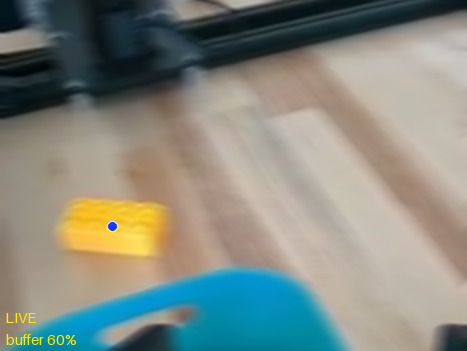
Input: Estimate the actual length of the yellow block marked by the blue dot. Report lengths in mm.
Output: 69 mm.
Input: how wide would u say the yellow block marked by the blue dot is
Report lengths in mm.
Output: 38 mm.
